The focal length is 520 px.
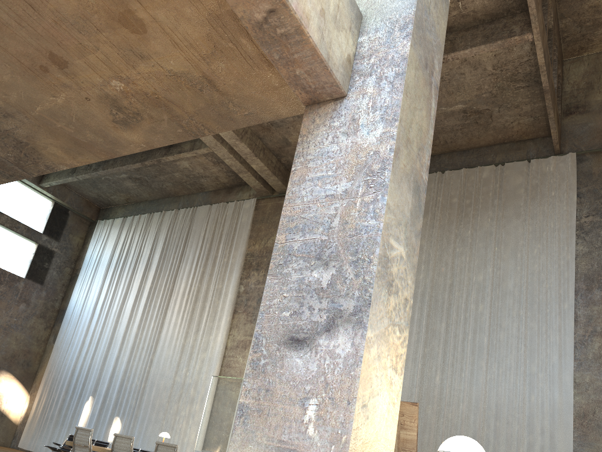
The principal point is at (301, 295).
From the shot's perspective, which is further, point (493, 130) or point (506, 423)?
point (493, 130)

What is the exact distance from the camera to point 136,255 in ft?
58.8

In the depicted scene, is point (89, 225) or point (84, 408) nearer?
point (84, 408)

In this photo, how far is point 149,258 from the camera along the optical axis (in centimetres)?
1761

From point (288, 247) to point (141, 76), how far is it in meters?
2.38

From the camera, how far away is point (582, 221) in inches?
430

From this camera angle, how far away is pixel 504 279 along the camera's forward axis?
11.1 meters

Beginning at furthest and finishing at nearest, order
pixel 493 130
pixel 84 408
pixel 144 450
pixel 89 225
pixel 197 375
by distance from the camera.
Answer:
pixel 89 225 → pixel 84 408 → pixel 197 375 → pixel 144 450 → pixel 493 130

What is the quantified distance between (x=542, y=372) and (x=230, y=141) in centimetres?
934

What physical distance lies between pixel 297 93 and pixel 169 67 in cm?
141

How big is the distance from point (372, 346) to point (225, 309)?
12.4 meters

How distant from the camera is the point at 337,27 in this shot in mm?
3316

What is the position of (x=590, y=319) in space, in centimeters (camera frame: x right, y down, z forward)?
(568, 47, 1013)

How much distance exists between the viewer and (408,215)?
3246mm

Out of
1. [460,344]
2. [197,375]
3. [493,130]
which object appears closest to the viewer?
[460,344]

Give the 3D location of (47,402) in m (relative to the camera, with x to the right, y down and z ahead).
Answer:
(-8.56, 3.58, 17.43)

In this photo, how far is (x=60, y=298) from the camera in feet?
63.7

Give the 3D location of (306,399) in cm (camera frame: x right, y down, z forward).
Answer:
(3, 54, 271)

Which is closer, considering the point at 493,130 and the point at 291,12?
the point at 291,12

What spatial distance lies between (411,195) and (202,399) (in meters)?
11.8

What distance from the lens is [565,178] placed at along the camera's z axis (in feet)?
37.0

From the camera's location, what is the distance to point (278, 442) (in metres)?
2.70

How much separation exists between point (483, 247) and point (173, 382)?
29.9 feet
